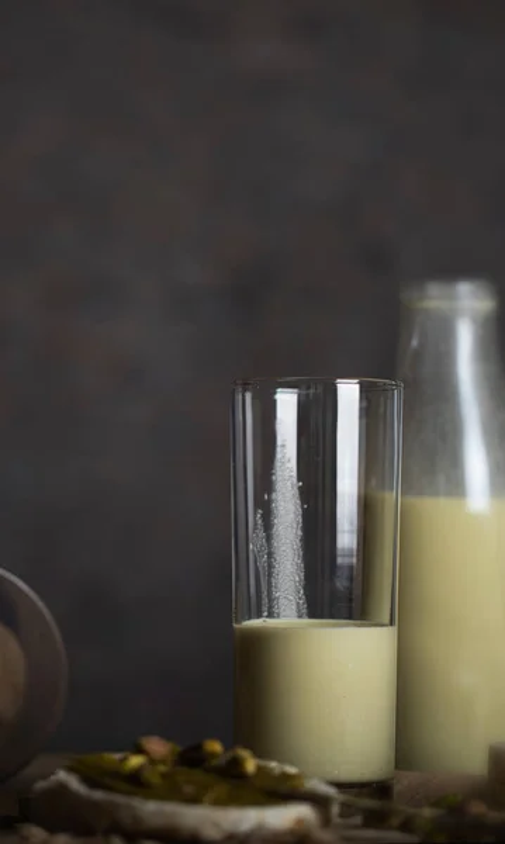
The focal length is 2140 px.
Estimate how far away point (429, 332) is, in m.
0.836
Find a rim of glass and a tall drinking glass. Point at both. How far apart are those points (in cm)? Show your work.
Rim of glass: pixel (318, 381), depth: about 76.7 cm
Tall drinking glass: pixel (317, 573), depth: about 76.3 cm
Difference across the image: about 6.8 cm
Depth difference = 76.7 - 76.3 = 0.4 cm
Straight-line distance = sqrt(difference across the image^2 + depth difference^2) = sqrt(6.8^2 + 0.4^2) = 6.8 cm
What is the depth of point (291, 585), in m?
0.765
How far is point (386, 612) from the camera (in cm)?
77.0
